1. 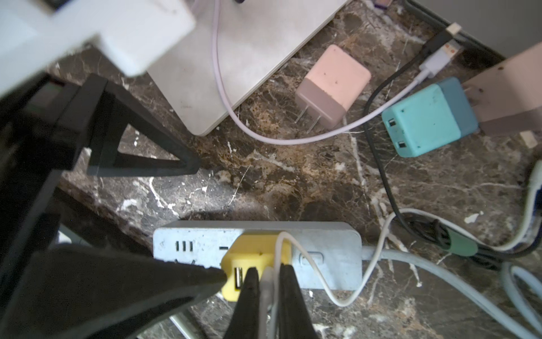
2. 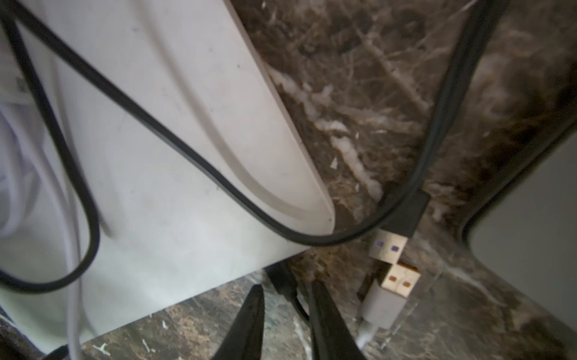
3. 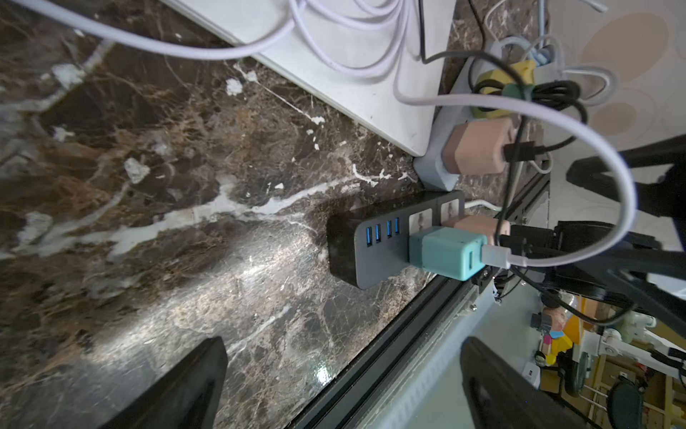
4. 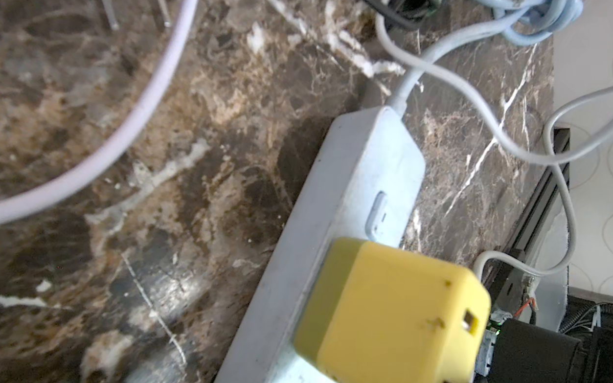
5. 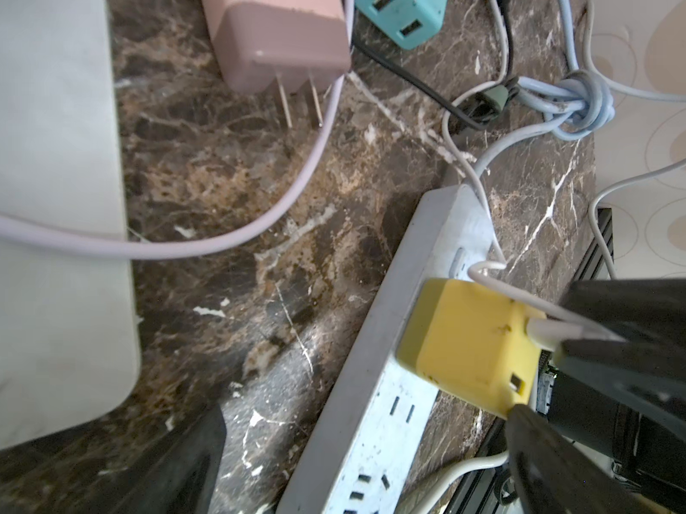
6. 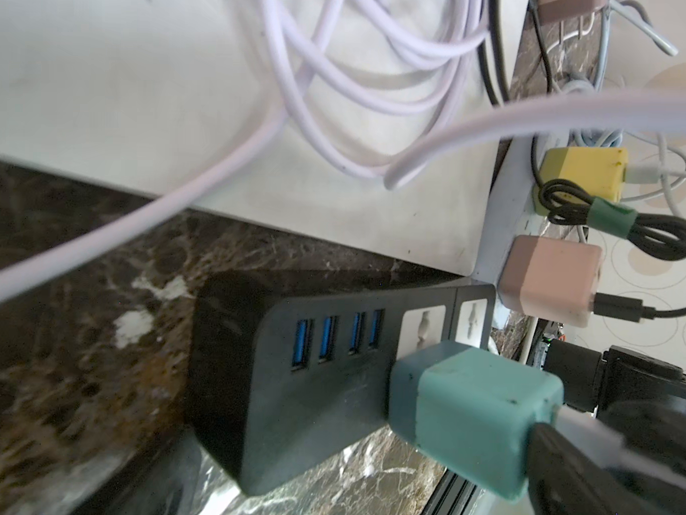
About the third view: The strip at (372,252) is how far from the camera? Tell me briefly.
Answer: Roughly 17.3 cm.
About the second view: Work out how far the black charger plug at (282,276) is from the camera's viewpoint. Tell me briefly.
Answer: Depth: 9.1 cm.
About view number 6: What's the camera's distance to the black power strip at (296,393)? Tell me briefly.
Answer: 9.1 cm, roughly.
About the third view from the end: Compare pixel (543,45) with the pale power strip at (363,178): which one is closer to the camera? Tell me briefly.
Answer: The pale power strip at (363,178).
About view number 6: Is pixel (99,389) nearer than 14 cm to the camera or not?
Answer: Yep
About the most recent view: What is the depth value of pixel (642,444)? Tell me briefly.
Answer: 8.6 cm.
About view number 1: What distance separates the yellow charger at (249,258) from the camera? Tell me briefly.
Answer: Estimated at 11.0 cm.
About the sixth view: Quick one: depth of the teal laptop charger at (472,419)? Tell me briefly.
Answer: The teal laptop charger at (472,419) sits about 9.7 cm away.
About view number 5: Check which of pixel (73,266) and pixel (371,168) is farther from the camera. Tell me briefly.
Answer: I'd go with pixel (371,168).
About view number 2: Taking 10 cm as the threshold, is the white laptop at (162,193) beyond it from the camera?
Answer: Nope
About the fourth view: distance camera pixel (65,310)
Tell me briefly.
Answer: 8.5 cm.
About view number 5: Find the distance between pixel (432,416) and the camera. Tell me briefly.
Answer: About 19.1 cm from the camera.
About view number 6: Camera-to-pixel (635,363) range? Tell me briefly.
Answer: Depth: 32.4 cm.
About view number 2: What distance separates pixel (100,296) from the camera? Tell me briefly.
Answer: About 10.5 cm from the camera.
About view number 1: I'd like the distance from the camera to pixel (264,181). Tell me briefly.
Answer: That's 18.0 cm.
